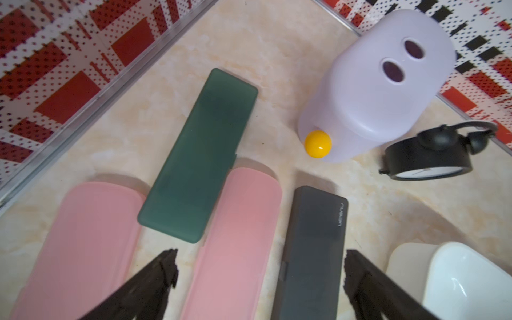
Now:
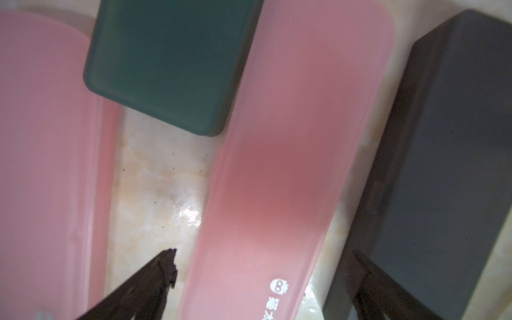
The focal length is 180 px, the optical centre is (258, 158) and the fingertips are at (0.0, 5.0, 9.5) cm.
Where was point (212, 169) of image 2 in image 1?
[195, 260]
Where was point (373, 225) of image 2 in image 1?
[282, 288]
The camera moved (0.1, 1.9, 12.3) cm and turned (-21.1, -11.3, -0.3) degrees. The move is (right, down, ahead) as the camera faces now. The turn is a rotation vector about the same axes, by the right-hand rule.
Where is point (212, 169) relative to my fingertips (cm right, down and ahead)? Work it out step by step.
Same point in image 1: (195, 260)
Lens distortion: small, but non-square pixels can throw off triangulation
Estimated depth ≈ 12.1 cm
Right of the camera = (x - centre x) · depth / focal length = (212 - 258) · 12.1 / 180 = -3.1 cm
Down from the camera = (y - centre y) · depth / focal length = (169 - 158) · 12.1 / 180 = 0.7 cm
Offset = (right, down, depth) - fingertips = (-3.1, 0.7, 12.1) - (0.0, 5.0, 9.5) = (-3.1, -4.3, 2.6) cm
Between the fingers? no
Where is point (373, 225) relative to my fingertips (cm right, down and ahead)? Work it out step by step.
Same point in image 1: (282, 288)
Lens distortion: small
Without the rotation = (282, 288) rotated by (21.1, 11.3, 0.3) degrees = (312, 209)
Parallax in x = 312 - 373 = -61 px
Pixels from centre = 312 - 258 = 54 px
Depth = (focal length · move right - pixels from centre · move ahead) / parallax = (180 · 0.1 - 54 · 12.3) / (-61) = (18 - 664.2) / (-61) = -646.2 / (-61) = 10.6 cm
Right of the camera ≈ 6.8 cm
Down from the camera ≈ 3.7 cm
Offset = (right, down, depth) - fingertips = (6.8, 3.7, 10.6) - (0.0, 5.0, 9.5) = (6.8, -1.3, 1.1) cm
Between the fingers? no
